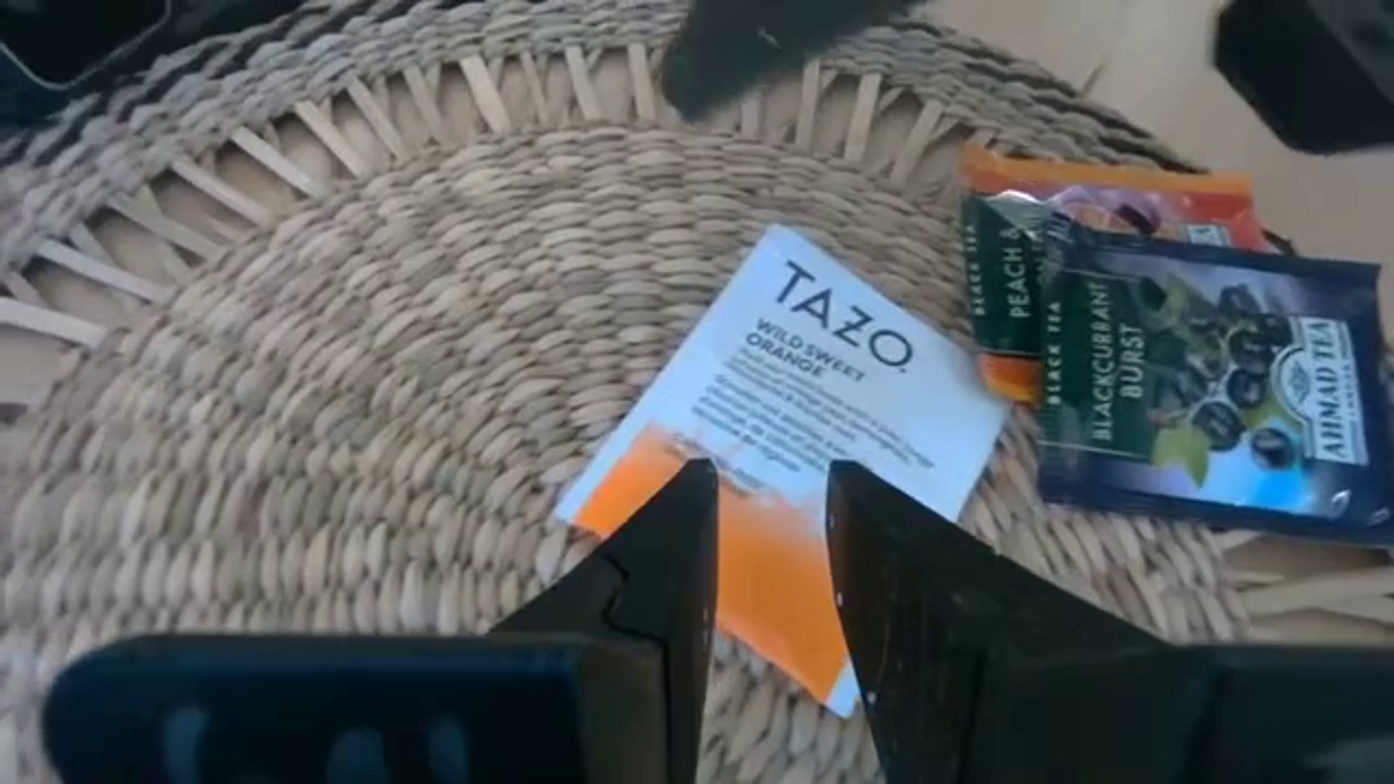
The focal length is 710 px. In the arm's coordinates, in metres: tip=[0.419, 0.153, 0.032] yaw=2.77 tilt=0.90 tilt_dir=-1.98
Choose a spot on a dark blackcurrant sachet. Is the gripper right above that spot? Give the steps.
Dark blackcurrant sachet: at (1199, 373)
Where the gripper would land: (744, 561)
Offset right in the picture ≈ 0.099 m
Offset up in the picture ≈ 0.041 m
Picture right, in the arm's axes = (cos(yaw), sin(yaw)) = (cos(2.77), sin(2.77)) = (-0.932, 0.363)
Picture up, in the arm's axes = (-sin(yaw), cos(yaw)) = (-0.363, -0.932)
Move = offset right * picture right + offset up * picture up = 0.099 * (-0.932, 0.363) + 0.041 * (-0.363, -0.932) = (-0.107, -0.002) m
Target = tip + move = (0.419, 0.153) + (-0.107, -0.002) = (0.312, 0.151) m
Length of the move = sqrt((-0.107)^2 + (-0.002)^2) = 0.107 m
Lined up (within 0.02 m)? 0.107 >= 0.02, so no
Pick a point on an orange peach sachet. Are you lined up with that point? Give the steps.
Orange peach sachet: at (1007, 284)
Where the gripper would land: (744, 561)
Offset right in the picture ≈ 0.061 m
Offset up in the picture ≈ 0.064 m
Picture right, in the arm's axes = (cos(yaw), sin(yaw)) = (cos(2.77), sin(2.77)) = (-0.932, 0.363)
Picture up, in the arm's axes = (-sin(yaw), cos(yaw)) = (-0.363, -0.932)
Move = offset right * picture right + offset up * picture up = 0.061 * (-0.932, 0.363) + 0.064 * (-0.363, -0.932) = (-0.080, -0.038) m
Target = tip + move = (0.419, 0.153) + (-0.080, -0.038) = (0.339, 0.115) m
Length of the move = sqrt((-0.080)^2 + (-0.038)^2) = 0.089 m
Lined up (within 0.02 m)? 0.089 >= 0.02, so no
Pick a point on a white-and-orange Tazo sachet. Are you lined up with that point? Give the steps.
White-and-orange Tazo sachet: at (796, 436)
Where the gripper would land: (744, 561)
Offset right in the picture ≈ 0.011 m
Offset up in the picture ≈ 0.026 m
Picture right, in the arm's axes = (cos(yaw), sin(yaw)) = (cos(2.77), sin(2.77)) = (-0.932, 0.363)
Picture up, in the arm's axes = (-sin(yaw), cos(yaw)) = (-0.363, -0.932)
Move = offset right * picture right + offset up * picture up = 0.011 * (-0.932, 0.363) + 0.026 * (-0.363, -0.932) = (-0.020, -0.020) m
Target = tip + move = (0.419, 0.153) + (-0.020, -0.020) = (0.399, 0.133) m
Length of the move = sqrt((-0.020)^2 + (-0.020)^2) = 0.028 m
Lined up (within 0.02 m)? 0.028 >= 0.02, so no
